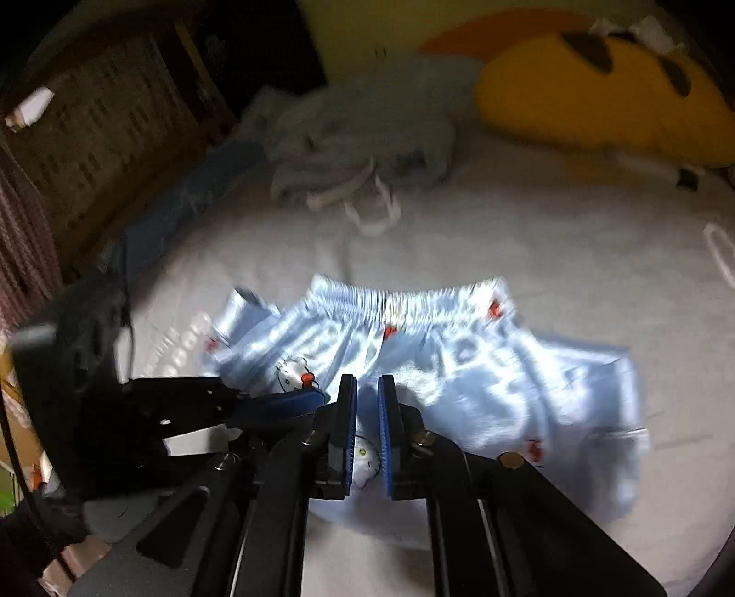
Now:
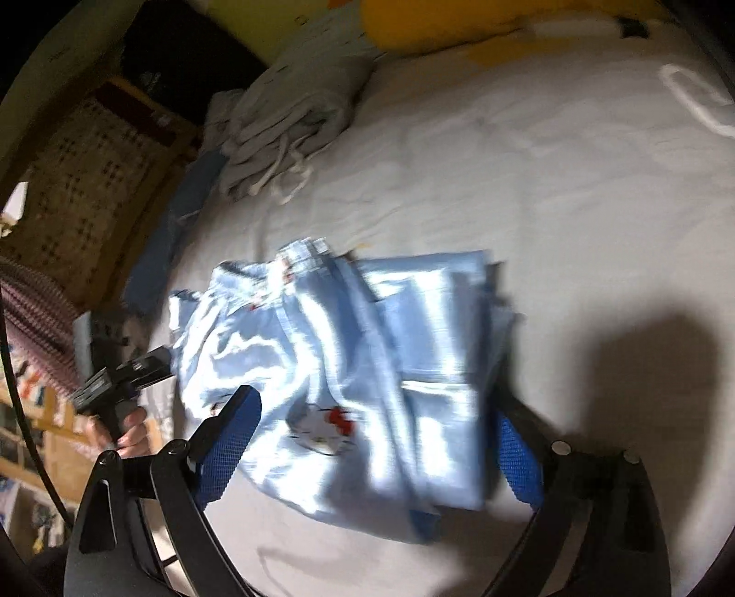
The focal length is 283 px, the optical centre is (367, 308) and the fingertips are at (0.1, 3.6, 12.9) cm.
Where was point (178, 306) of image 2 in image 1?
[244, 310]
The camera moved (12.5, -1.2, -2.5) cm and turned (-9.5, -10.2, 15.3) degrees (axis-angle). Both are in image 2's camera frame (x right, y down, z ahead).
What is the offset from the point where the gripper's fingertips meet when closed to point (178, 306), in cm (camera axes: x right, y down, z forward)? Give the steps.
Same point in image 1: (244, 310)
Lens distortion: too large to triangulate
Depth ≈ 23.3 cm
Right of the camera ≈ -18.5 cm
Down from the camera ≈ -0.1 cm
Offset = (right, down, depth) - fingertips = (-18.5, -0.1, 23.3) - (0.1, 3.6, 12.9) = (-18.6, -3.7, 10.4) cm
If I closed now, would that point be between the fingertips? no
